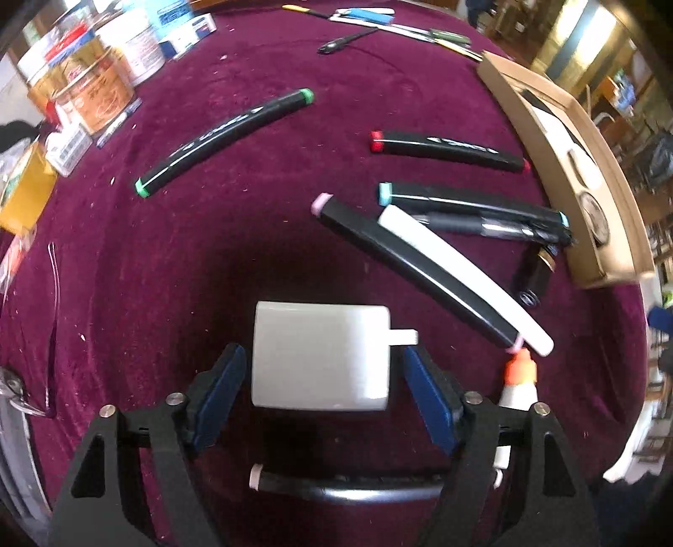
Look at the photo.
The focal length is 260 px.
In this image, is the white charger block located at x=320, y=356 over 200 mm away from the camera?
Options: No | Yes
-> No
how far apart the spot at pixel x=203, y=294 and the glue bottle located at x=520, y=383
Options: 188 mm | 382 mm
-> 188 mm
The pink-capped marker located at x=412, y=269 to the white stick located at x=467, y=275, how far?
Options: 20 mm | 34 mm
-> 34 mm
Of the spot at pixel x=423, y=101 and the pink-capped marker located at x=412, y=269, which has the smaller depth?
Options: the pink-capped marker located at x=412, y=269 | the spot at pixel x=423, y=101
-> the pink-capped marker located at x=412, y=269
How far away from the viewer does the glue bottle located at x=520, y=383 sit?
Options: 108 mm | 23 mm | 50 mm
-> 108 mm
